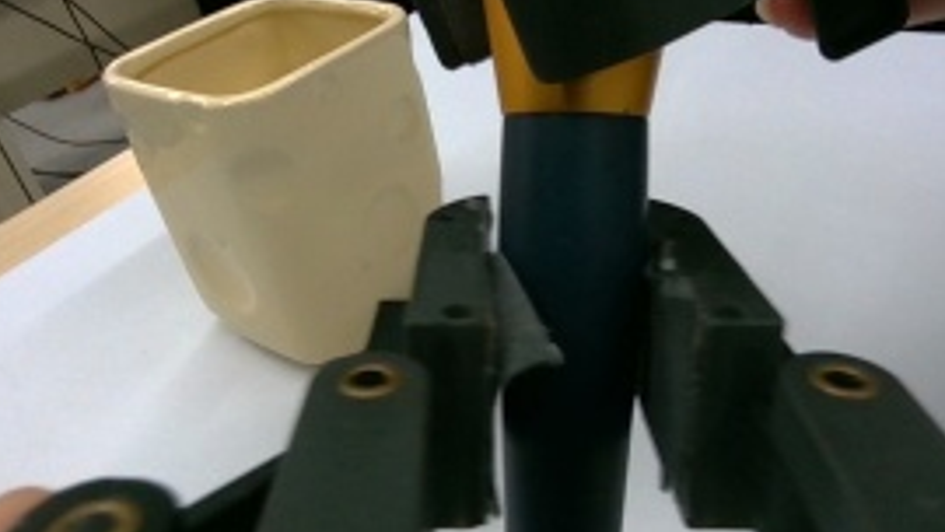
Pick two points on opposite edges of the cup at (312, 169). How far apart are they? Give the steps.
Actual size: about 9.8 cm
Endpoints: (168, 233), (428, 120)
Size in the image = sqrt((428 - 168)^2 + (233 - 120)^2) = 283 px
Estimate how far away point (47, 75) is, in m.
1.494
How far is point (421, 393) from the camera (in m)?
0.067
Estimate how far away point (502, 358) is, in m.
0.077
